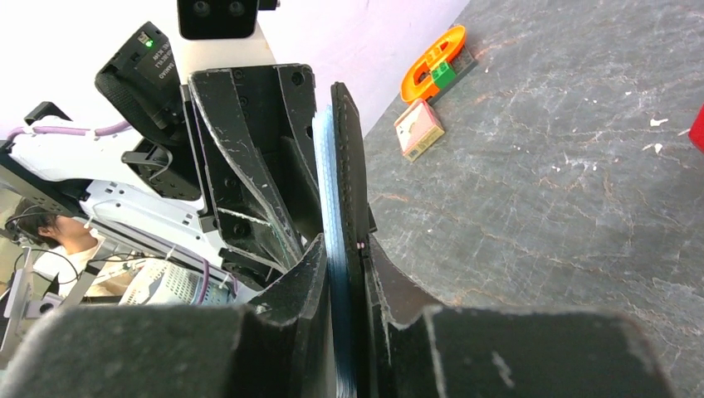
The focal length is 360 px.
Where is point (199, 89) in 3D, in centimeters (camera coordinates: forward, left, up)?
(18.2, 7.7, 5.7)

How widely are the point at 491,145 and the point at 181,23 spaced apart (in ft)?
1.119

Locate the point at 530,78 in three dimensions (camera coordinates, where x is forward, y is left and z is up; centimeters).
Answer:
(42.0, -21.3, 14.4)

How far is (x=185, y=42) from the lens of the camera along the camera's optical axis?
196 millimetres

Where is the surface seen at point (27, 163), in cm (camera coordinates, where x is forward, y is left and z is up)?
(39.3, 35.7, 4.0)

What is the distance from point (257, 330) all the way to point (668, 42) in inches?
16.18

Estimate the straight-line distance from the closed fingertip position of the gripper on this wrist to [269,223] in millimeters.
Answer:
53

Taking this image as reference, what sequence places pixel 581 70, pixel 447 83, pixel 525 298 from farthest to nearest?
pixel 447 83 → pixel 581 70 → pixel 525 298

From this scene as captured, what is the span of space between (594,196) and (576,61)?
17.8 centimetres

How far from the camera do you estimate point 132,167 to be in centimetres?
32.6

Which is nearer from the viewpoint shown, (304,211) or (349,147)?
(349,147)

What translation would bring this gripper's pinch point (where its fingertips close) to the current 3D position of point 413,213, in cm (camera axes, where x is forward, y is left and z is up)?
(31.7, -8.4, -0.1)

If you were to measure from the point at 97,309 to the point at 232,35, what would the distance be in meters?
0.205

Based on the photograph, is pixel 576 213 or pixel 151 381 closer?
pixel 151 381

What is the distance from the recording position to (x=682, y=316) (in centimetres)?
20.4

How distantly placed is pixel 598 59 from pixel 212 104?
0.372 metres

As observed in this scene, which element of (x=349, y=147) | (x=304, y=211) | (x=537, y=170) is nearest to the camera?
(x=349, y=147)

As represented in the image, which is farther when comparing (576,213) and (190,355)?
(576,213)

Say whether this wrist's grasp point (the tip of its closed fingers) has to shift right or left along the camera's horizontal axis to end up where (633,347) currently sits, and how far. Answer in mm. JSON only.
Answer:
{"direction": "right", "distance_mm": 27}

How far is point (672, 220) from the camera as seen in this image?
0.759 ft

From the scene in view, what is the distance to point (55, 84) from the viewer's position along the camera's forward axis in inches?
25.33

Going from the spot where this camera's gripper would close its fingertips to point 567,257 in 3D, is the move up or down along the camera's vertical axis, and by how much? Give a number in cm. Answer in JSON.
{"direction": "down", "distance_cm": 2.7}

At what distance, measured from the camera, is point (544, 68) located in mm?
412

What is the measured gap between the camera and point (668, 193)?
24.2cm

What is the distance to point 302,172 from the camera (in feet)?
0.628

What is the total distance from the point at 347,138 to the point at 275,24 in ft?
2.231

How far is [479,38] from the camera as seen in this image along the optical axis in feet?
1.887
